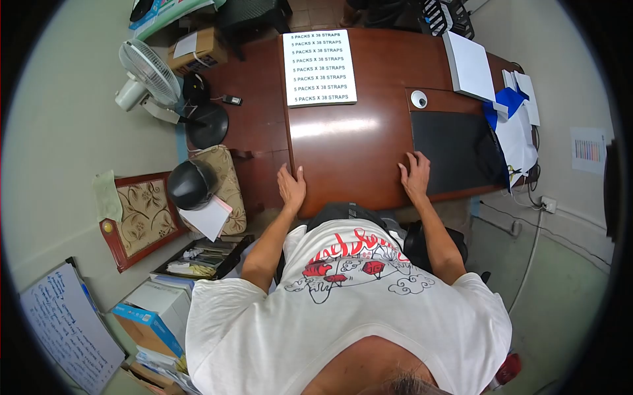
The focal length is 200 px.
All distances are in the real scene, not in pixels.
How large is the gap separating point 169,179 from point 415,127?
104.0cm

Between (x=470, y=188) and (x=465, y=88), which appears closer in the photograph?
(x=465, y=88)

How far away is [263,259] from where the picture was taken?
43.9 centimetres

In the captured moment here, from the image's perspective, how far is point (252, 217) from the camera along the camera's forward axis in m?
1.438

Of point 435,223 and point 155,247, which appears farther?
point 155,247

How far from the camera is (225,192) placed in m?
0.995

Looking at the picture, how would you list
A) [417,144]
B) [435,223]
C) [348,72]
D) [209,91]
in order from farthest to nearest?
[209,91] > [417,144] > [348,72] > [435,223]

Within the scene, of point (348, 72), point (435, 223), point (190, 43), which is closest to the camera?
point (435, 223)

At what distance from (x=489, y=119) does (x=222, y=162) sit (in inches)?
49.57

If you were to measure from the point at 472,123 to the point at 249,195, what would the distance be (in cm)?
145.0

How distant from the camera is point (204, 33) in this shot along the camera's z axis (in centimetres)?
124.8

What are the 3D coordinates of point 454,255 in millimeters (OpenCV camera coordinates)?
(358, 158, 386)

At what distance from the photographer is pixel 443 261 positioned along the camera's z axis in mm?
384

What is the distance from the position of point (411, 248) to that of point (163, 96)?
1365mm

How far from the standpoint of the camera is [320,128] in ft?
2.056

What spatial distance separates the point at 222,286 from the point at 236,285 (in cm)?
2.4

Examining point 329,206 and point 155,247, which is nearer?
point 329,206

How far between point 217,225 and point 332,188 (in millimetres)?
700

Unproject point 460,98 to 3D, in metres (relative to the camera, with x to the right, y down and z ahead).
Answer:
(0.590, -0.364, 0.566)

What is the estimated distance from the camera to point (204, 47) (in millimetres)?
1460

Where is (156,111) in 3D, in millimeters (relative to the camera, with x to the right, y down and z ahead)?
(-809, -425, 779)

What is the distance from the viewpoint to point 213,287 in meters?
0.280

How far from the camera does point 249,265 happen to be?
1.364 ft
